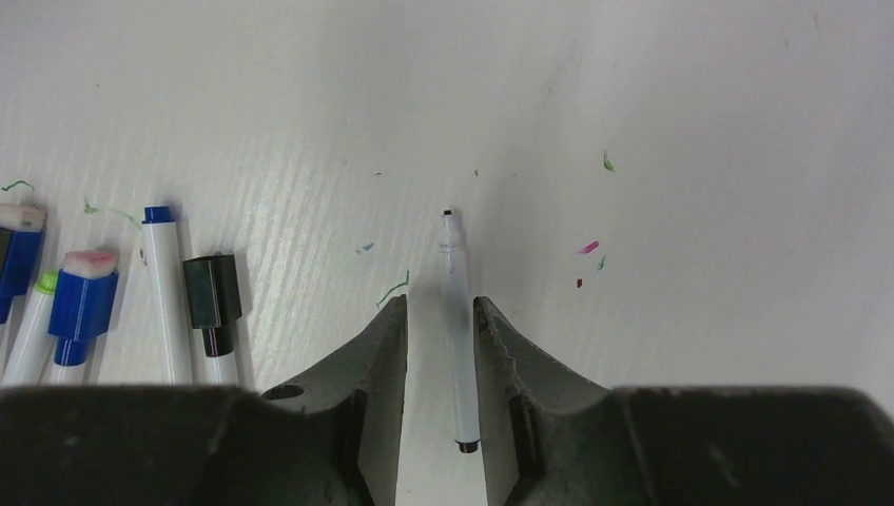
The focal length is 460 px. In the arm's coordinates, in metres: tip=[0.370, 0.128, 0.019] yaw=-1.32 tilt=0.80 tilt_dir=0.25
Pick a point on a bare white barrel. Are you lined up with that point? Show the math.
Bare white barrel: at (458, 349)
Spot straight below the gripper: (439, 299)
Gap right in the image: about 0.007 m
Gap up in the image: about -0.018 m
Image right, in the arm's axes = (cos(yaw), sin(yaw)) = (cos(-1.32), sin(-1.32)) = (0.248, -0.969)
Image up, in the arm's axes = (-sin(yaw), cos(yaw)) = (0.969, 0.248)
Move = gap right * image right + gap up * image up = 0.007 * (0.248, -0.969) + (-0.018) * (0.969, 0.248) = (-0.016, -0.011) m
Target = tip + move = (0.370, 0.128) + (-0.016, -0.011) = (0.354, 0.117) m
Distance to move = sqrt((-0.016)^2 + (-0.011)^2) = 0.019 m
Lined up (within 0.02 m)? 0.019 < 0.02, so yes
